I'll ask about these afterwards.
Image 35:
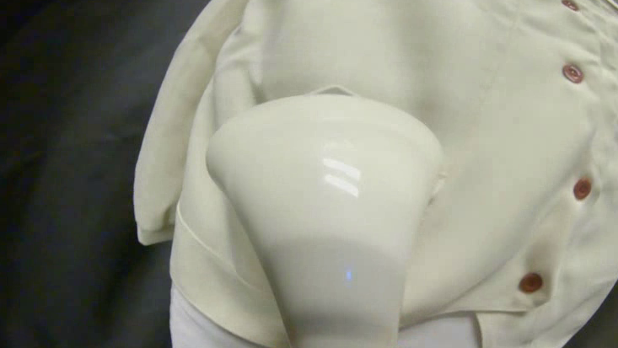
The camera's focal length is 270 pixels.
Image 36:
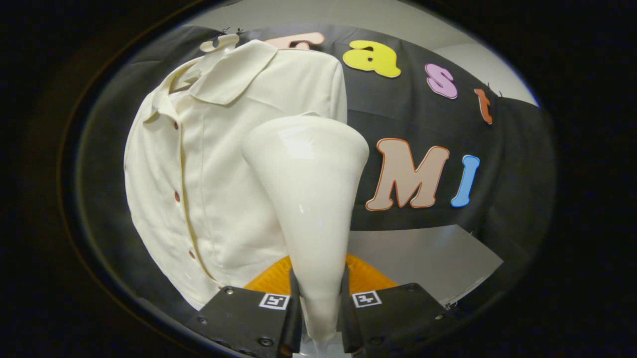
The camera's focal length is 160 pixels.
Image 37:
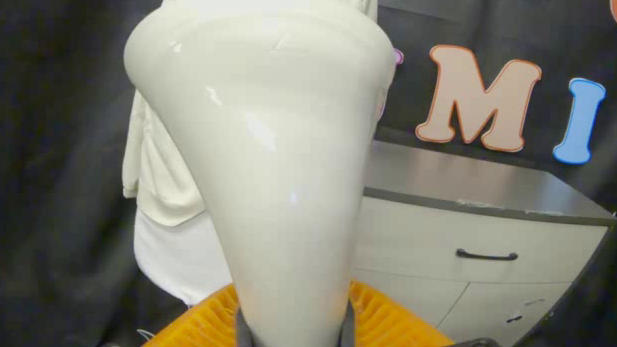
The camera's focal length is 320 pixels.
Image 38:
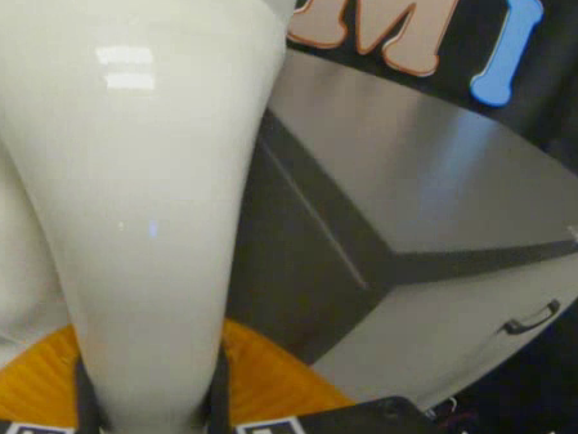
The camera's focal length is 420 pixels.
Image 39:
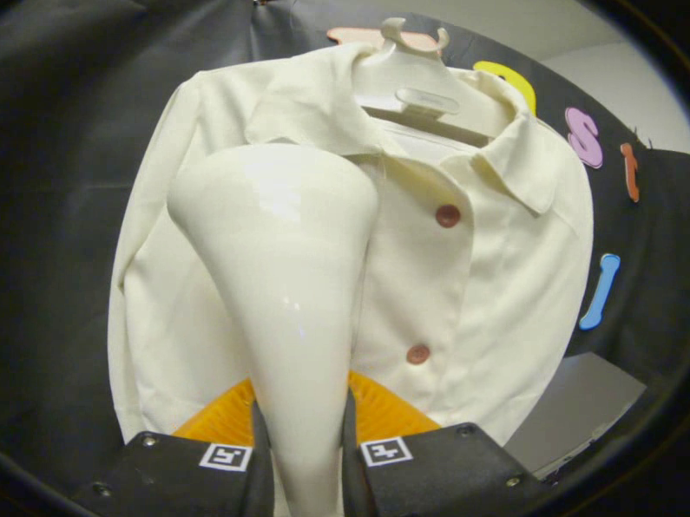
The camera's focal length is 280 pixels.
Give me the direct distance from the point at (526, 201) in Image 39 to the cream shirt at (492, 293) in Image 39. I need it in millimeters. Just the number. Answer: 87
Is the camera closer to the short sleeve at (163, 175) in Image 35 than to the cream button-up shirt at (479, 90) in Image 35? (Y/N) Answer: N
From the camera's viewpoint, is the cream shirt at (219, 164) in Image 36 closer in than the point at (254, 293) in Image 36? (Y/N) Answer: N
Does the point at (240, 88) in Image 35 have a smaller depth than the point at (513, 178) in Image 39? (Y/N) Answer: Y
